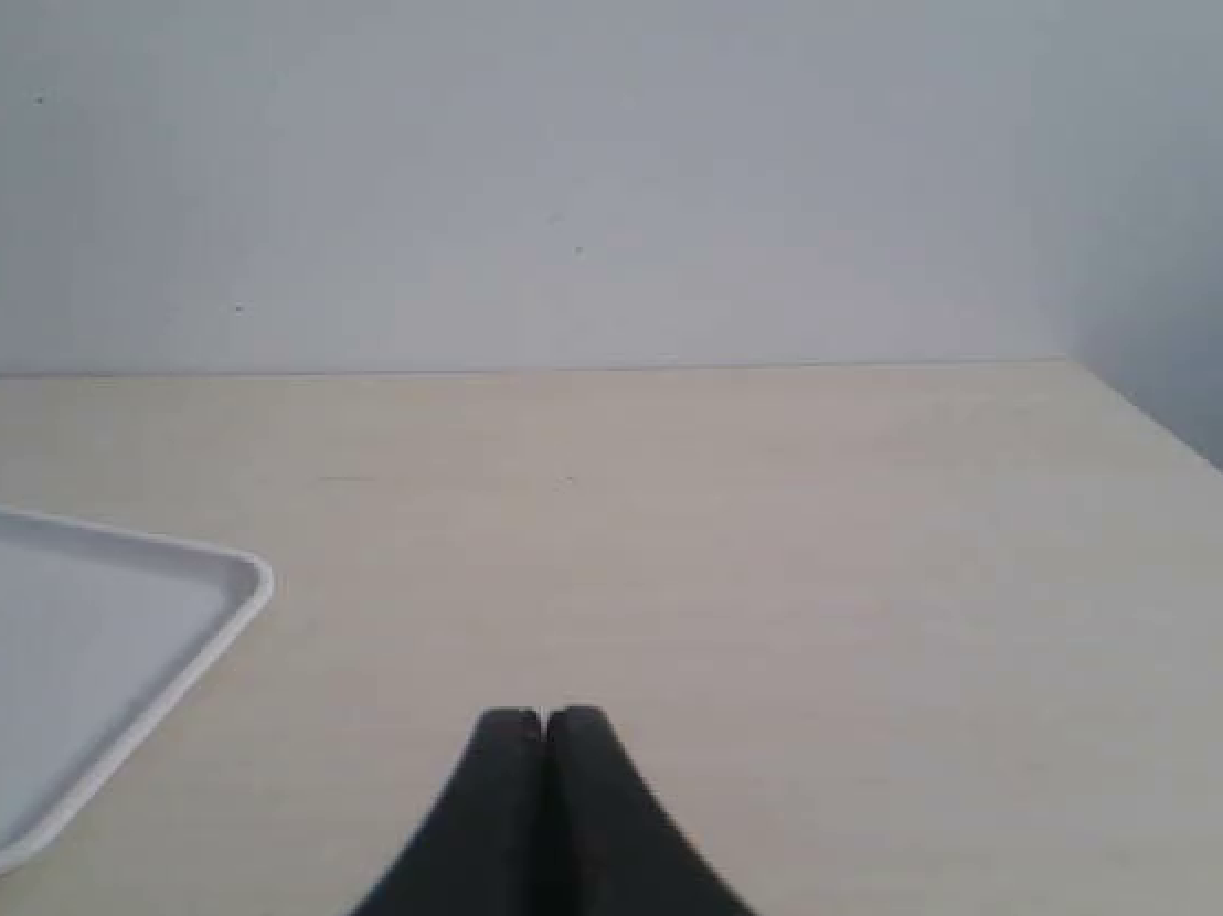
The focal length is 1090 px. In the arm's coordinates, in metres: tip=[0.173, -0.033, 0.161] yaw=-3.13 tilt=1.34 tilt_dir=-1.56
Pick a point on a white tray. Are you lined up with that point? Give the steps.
White tray: pixel (20, 638)
Going straight down, the gripper lands: below the image
Gap right in the image: about -0.202 m
Gap up in the image: about 0.256 m
Image right, in the arm's axes = (cos(yaw), sin(yaw)) = (cos(-3.13), sin(-3.13)) = (-1.000, -0.012)
Image up, in the arm's axes = (-sin(yaw), cos(yaw)) = (0.012, -1.000)
Move = gap right * image right + gap up * image up = -0.202 * (-1.000, -0.012) + 0.256 * (0.012, -1.000) = (0.205, -0.254) m
Target = tip + move = (0.173, -0.033) + (0.205, -0.254) = (0.378, -0.287) m
Length of the move = sqrt(0.205^2 + (-0.254)^2) = 0.326 m
Lined up (within 0.02 m)? 0.326 >= 0.02, so no
